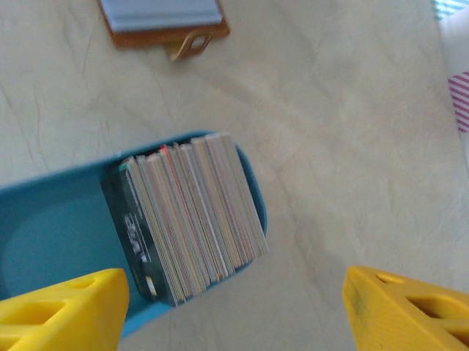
Aiming the end effector at the brown card holder at pixel [160, 28] requires, in the camera image, a move up.
From where the picture was taken, the blue oval tray at pixel [44, 227] is about 183 mm away.
Along where the gripper points, the separation between its tips and the brown card holder at pixel [160, 28] is 188 mm.
Measured left/right from the fingertips, the blue oval tray at pixel [44, 227] sits 122 mm to the left.
Projected onto the approach axis, the distance from the fingertips to the credit cards at pixel [194, 219] comes to 75 mm.
With the gripper as reference, the credit cards at pixel [194, 219] sits to the left.
